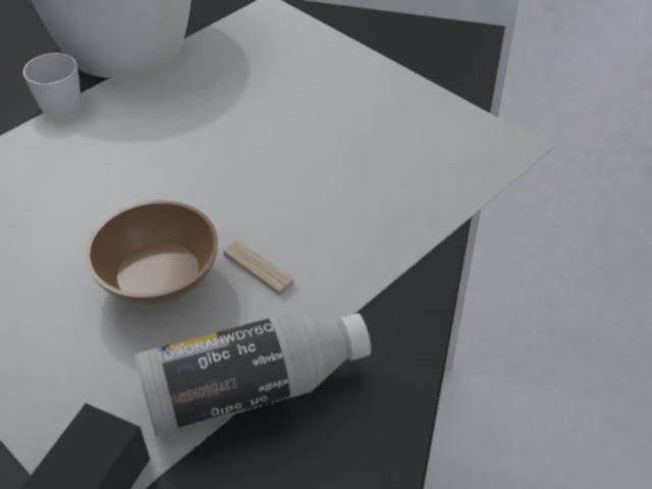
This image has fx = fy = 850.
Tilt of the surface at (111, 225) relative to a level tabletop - 73 deg
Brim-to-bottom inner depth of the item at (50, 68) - 3.2 cm
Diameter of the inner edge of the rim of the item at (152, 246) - 9.1 cm
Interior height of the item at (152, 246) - 3.0 cm
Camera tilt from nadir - 43 deg
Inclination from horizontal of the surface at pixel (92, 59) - 73 deg
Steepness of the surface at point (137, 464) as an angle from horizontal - 90 deg
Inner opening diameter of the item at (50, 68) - 4.6 cm
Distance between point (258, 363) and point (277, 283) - 11.3 cm
